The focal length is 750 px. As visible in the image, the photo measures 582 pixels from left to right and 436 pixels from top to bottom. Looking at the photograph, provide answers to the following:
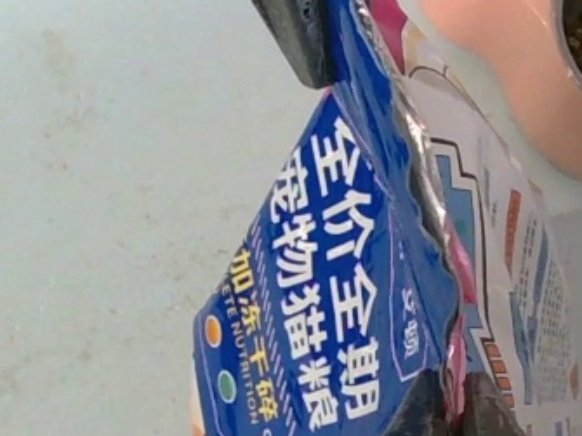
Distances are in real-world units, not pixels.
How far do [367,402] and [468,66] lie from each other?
335 mm

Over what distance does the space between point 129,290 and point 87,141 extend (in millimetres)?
83

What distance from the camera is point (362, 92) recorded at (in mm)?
155

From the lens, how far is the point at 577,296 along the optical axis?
0.445 meters

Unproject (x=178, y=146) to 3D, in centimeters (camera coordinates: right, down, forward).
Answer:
(-5.9, -3.8, 43.8)

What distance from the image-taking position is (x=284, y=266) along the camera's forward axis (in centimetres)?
23.4

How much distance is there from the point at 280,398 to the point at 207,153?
0.225 m

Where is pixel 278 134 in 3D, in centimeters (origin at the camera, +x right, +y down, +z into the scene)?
(-0.5, -4.7, 44.9)

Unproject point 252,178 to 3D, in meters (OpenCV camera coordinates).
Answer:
(-0.019, -0.021, 0.438)

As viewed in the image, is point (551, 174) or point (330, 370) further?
point (551, 174)

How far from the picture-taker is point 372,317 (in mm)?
197

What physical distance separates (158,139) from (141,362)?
121 mm

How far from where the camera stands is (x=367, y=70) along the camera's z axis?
0.148 meters

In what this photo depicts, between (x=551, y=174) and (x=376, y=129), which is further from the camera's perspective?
(x=551, y=174)

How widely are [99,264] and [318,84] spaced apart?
0.865 ft

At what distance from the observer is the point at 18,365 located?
39.0cm

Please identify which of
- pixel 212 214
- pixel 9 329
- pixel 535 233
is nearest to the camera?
pixel 535 233

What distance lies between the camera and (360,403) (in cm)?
20.2

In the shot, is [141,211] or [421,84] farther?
[141,211]

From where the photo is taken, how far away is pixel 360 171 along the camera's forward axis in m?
0.201

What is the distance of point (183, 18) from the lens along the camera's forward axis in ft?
1.517

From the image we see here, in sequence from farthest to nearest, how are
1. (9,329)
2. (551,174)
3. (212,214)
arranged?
(551,174)
(212,214)
(9,329)

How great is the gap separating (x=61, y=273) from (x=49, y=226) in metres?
0.025
